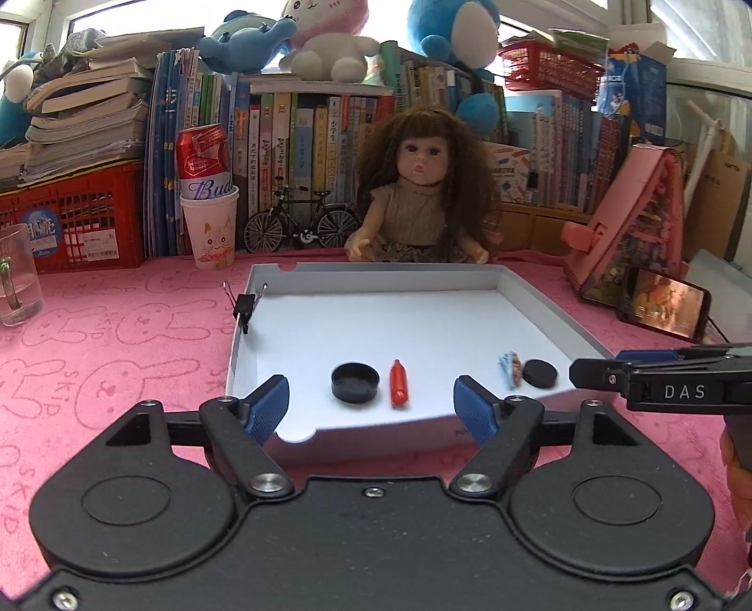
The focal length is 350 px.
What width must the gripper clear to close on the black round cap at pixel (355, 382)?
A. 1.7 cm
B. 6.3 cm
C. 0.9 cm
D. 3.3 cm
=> D
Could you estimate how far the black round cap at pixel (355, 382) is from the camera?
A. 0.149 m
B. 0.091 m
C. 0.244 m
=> C
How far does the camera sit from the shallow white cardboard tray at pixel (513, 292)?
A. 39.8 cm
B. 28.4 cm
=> A
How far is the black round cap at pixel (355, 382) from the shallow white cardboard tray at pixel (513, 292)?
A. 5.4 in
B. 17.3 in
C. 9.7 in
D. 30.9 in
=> C
